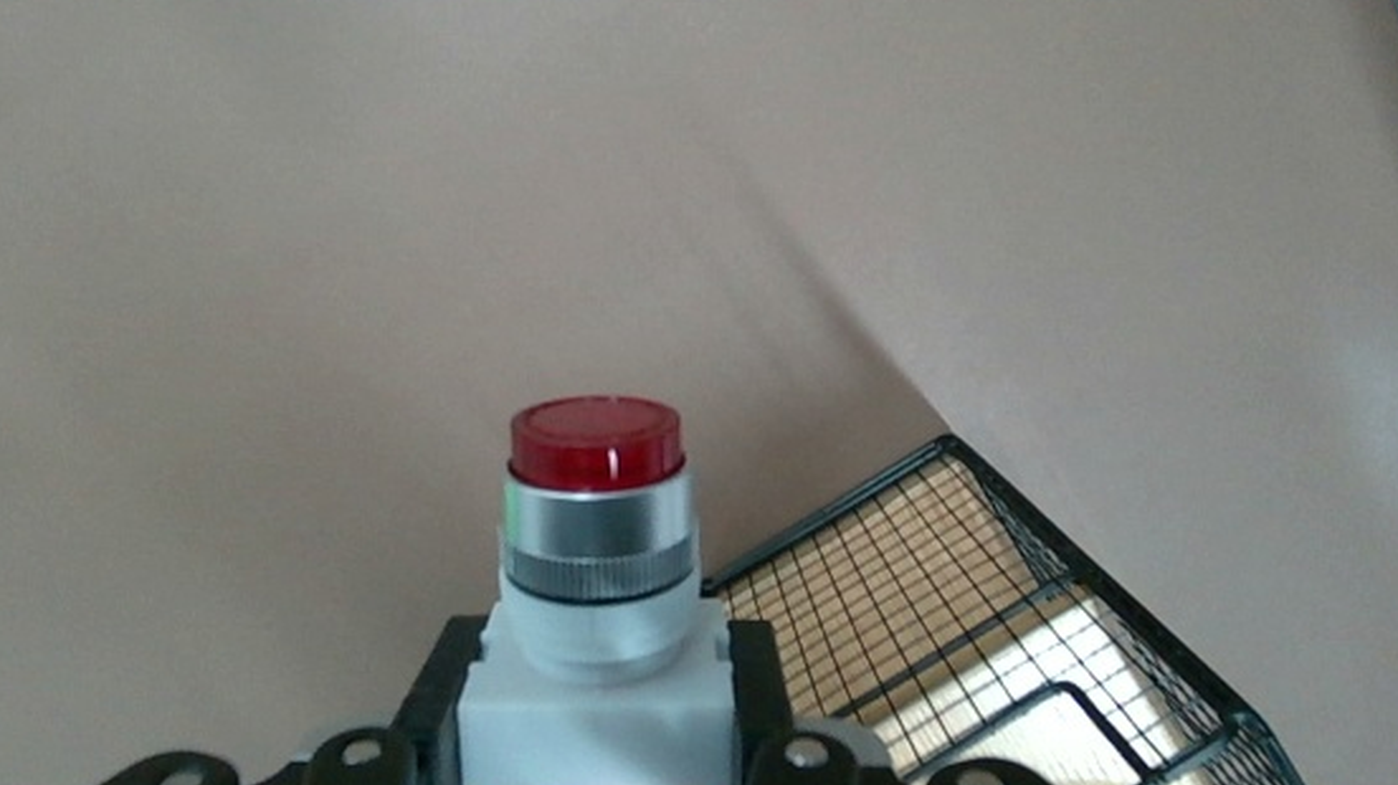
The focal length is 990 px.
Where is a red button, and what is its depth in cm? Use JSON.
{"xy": [596, 441], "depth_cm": 12.6}
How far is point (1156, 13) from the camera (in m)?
0.47
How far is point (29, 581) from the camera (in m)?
0.50
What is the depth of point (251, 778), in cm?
53.1
